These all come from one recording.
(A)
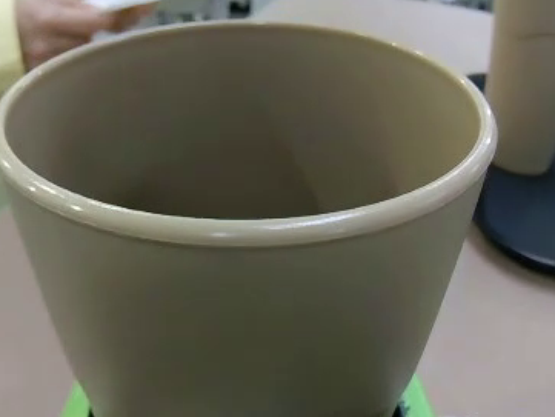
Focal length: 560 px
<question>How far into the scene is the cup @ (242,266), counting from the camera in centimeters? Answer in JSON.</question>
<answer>{"value_cm": 5.9}</answer>
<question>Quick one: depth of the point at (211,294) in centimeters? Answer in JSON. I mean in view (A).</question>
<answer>{"value_cm": 6.2}</answer>
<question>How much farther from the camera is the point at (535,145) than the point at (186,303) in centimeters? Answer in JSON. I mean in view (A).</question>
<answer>{"value_cm": 33.9}</answer>
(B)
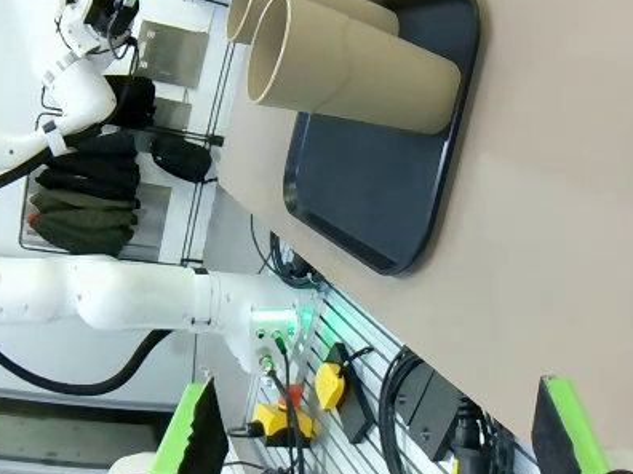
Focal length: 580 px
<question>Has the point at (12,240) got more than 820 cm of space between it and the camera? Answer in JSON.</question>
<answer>{"value": false}</answer>
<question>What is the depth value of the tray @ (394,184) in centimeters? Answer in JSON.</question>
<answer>{"value_cm": 53.1}</answer>
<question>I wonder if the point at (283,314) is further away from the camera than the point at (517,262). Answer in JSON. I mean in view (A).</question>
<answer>{"value": false}</answer>
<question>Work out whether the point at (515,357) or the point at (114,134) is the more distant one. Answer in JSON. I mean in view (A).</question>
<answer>{"value": "point at (515,357)"}</answer>
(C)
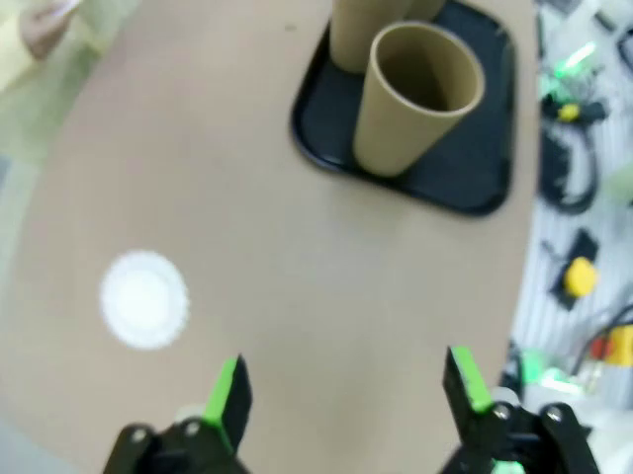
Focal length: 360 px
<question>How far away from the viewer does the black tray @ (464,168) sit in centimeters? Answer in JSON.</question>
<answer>{"value_cm": 38.7}</answer>
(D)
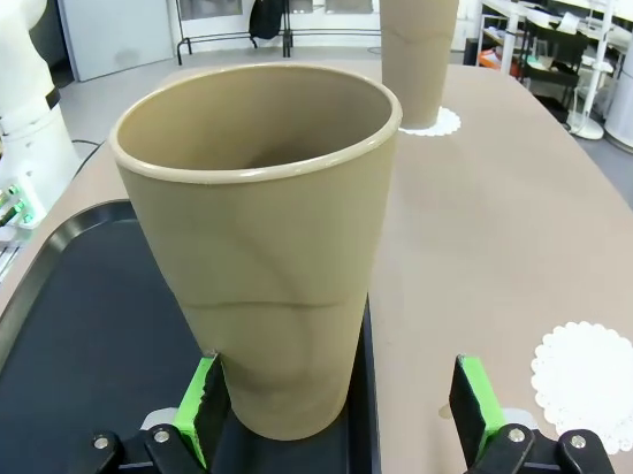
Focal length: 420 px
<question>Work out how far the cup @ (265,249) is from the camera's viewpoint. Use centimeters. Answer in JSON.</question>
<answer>{"value_cm": 10.3}</answer>
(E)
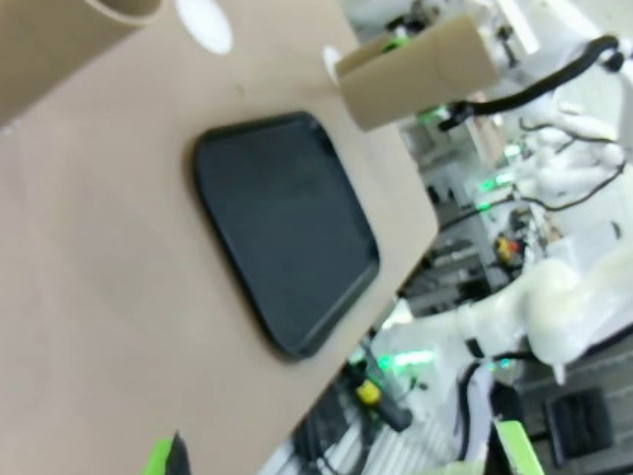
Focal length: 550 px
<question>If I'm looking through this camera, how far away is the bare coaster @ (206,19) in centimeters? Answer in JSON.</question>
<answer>{"value_cm": 65.0}</answer>
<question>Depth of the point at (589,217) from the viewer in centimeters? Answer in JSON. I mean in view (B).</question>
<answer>{"value_cm": 32.5}</answer>
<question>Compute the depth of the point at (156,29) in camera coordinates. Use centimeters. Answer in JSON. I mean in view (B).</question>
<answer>{"value_cm": 401.1}</answer>
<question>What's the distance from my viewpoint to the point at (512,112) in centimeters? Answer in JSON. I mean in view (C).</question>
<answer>{"value_cm": 39.8}</answer>
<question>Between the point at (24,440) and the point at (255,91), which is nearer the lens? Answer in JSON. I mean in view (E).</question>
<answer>{"value": "point at (24,440)"}</answer>
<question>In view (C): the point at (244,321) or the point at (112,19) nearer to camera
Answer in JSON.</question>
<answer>{"value": "point at (244,321)"}</answer>
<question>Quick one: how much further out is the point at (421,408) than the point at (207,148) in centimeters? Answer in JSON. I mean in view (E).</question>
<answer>{"value_cm": 51.0}</answer>
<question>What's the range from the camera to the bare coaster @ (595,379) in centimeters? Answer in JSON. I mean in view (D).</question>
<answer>{"value_cm": 20.8}</answer>
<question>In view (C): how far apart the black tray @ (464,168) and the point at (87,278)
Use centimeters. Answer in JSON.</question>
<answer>{"value_cm": 44.7}</answer>
